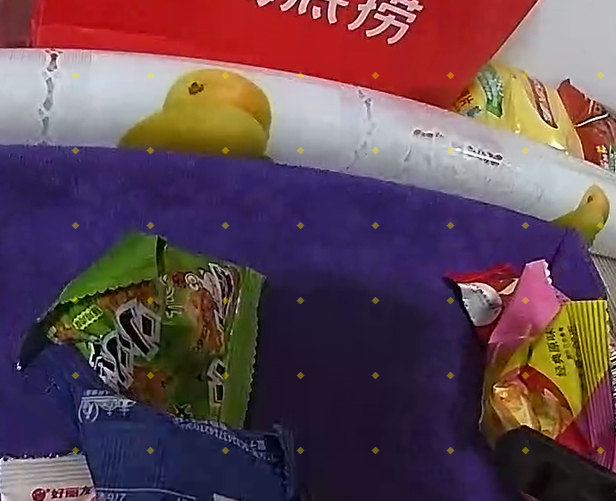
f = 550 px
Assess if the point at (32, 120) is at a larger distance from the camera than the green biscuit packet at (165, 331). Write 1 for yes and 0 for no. 1
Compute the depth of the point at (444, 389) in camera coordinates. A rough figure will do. Maybe 232 mm.
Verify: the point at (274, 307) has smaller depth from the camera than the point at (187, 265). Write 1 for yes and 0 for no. 0
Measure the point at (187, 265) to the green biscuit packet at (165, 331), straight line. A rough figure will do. They're about 29 mm apart.
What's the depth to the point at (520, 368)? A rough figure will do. It's about 179 mm away.
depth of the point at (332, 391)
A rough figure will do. 204 mm.
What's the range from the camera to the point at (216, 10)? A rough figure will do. Looks like 218 mm.
